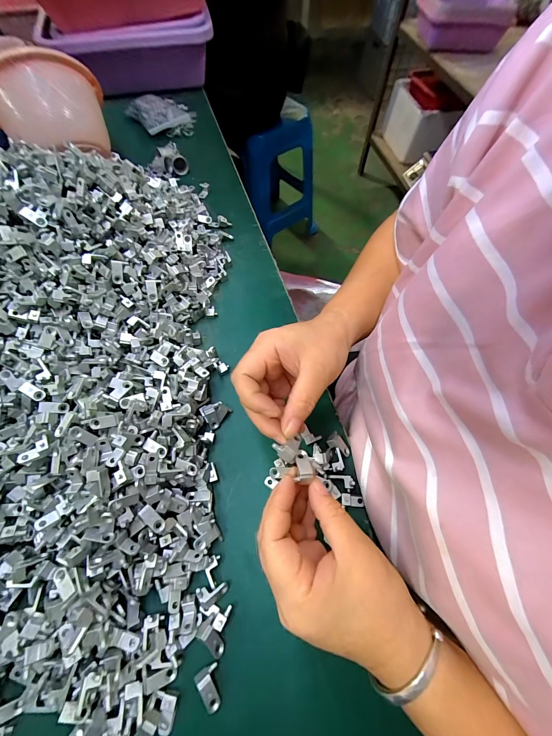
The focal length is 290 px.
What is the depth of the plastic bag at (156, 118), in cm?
50.9
